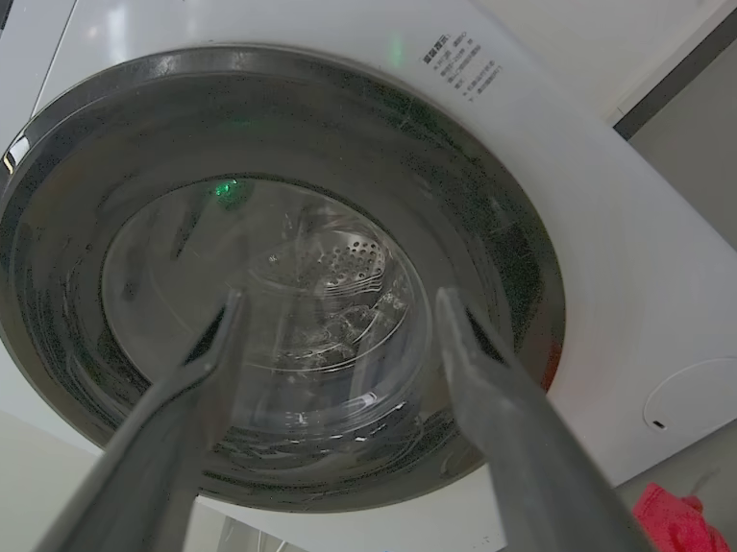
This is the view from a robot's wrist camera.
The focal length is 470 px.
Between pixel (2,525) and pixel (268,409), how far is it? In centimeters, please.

122.1 cm or so.

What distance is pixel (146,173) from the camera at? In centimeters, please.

35.1 cm.

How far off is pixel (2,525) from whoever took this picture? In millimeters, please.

1194 mm or so.

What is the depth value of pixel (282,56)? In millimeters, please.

Close to 301 mm.

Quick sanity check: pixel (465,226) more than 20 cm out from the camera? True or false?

True.

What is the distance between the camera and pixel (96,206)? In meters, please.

0.362 m or so.

